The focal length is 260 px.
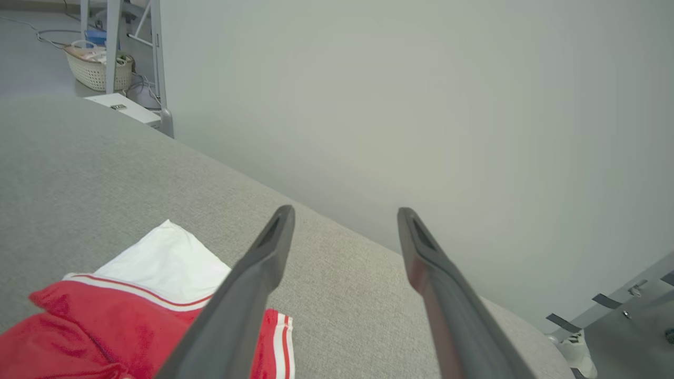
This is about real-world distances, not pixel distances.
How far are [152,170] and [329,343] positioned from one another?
0.355m

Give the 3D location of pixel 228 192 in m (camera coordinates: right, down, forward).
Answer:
(-0.170, 0.005, 0.408)

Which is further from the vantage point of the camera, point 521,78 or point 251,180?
point 251,180

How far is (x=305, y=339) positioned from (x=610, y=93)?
1.626 ft

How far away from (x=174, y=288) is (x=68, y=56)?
1659 mm

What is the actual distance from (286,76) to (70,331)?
51.8 cm

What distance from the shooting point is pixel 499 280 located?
0.525 m

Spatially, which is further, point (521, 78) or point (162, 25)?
point (162, 25)

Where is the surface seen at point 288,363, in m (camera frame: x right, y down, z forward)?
(-0.042, 0.155, 0.227)

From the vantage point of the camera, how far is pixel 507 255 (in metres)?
0.495

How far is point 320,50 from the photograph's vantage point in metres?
0.491

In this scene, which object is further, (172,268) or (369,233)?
(369,233)

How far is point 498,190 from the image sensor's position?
451 millimetres

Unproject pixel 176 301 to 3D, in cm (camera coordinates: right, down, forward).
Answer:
(-15.1, 10.7, 24.1)

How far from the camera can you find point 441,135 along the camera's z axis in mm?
456

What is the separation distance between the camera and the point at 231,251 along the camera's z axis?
31.5 cm

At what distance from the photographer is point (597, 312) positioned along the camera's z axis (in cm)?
46.3

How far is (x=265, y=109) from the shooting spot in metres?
0.615

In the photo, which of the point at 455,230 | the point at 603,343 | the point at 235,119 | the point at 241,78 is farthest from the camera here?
the point at 603,343

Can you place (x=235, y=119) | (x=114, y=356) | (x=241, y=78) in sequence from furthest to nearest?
(x=235, y=119), (x=241, y=78), (x=114, y=356)

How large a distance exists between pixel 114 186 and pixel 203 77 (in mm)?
440

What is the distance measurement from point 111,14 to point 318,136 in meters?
1.052

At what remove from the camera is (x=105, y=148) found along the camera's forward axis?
39.7 centimetres
